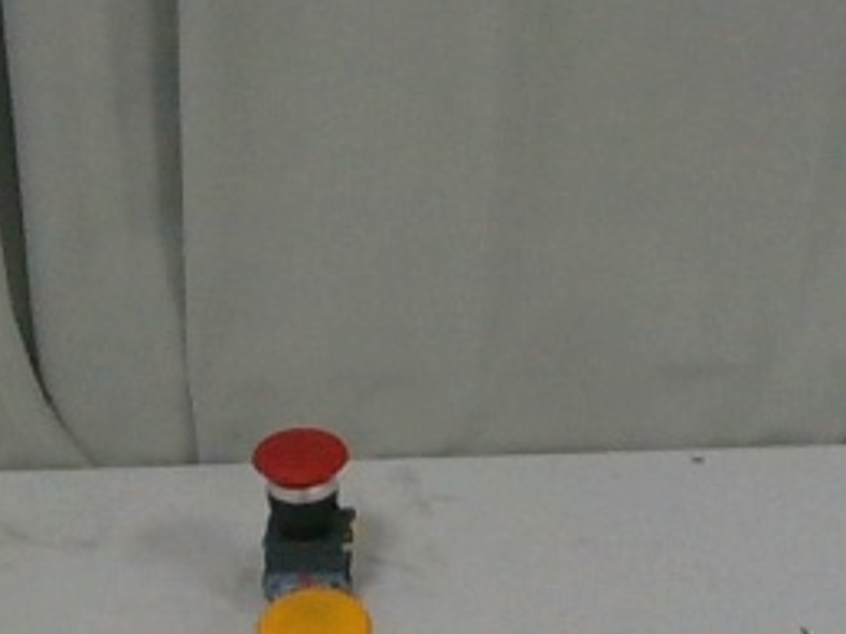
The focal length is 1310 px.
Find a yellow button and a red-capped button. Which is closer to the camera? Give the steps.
Yellow button: at (318, 629), depth ≈ 42.8 cm
Red-capped button: at (295, 459), depth ≈ 52.1 cm
Compare the depths: 42.8 < 52.1
Closer: yellow button
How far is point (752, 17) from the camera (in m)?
0.510
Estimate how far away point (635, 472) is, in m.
0.644
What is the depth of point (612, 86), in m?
0.529
